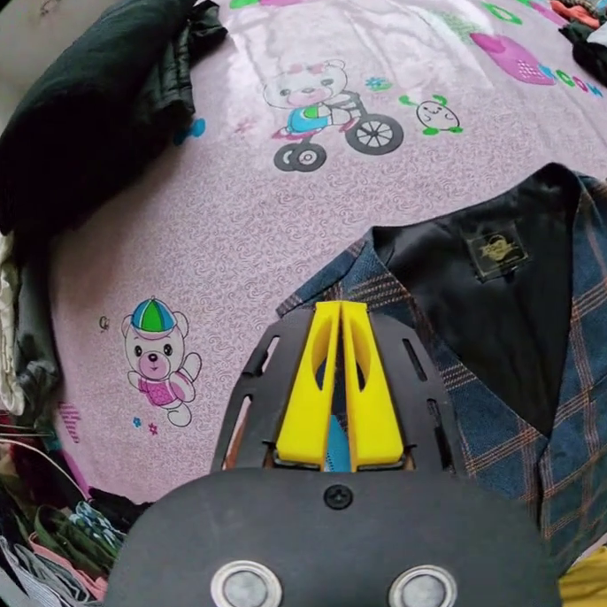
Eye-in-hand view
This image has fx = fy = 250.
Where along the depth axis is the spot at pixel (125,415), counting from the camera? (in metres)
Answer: 0.259 m
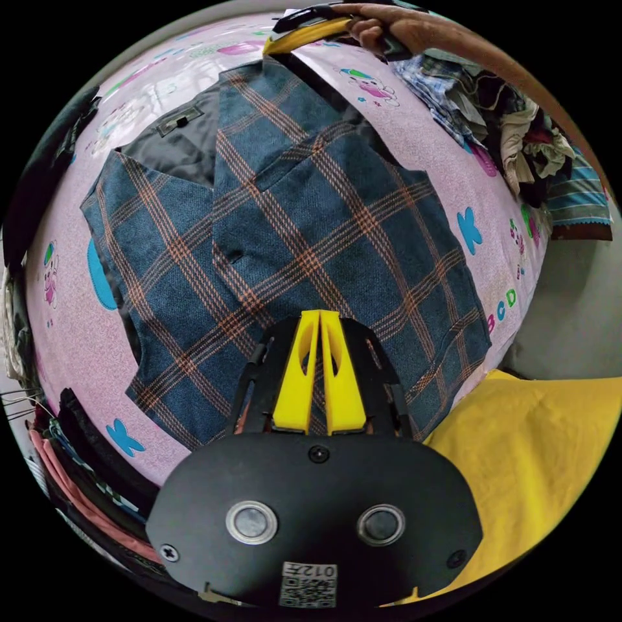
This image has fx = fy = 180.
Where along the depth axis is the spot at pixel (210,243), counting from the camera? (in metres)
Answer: 0.149 m
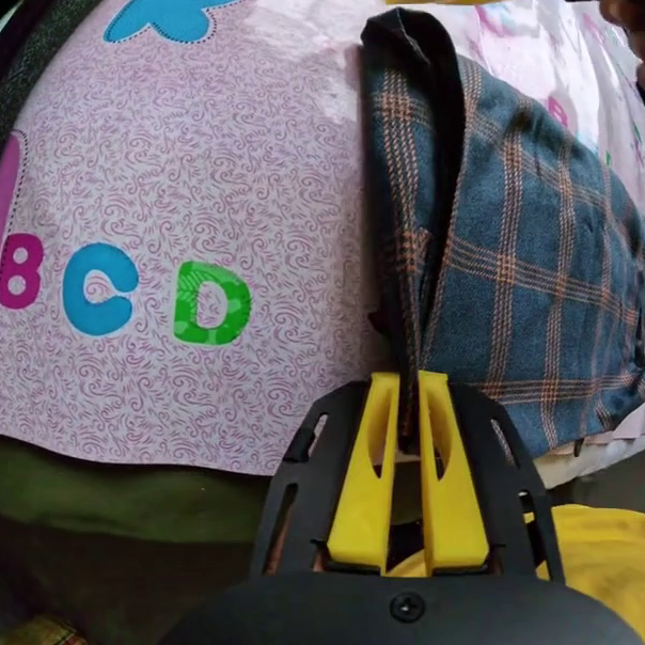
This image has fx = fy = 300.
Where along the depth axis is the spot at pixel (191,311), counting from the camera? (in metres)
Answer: 0.145 m
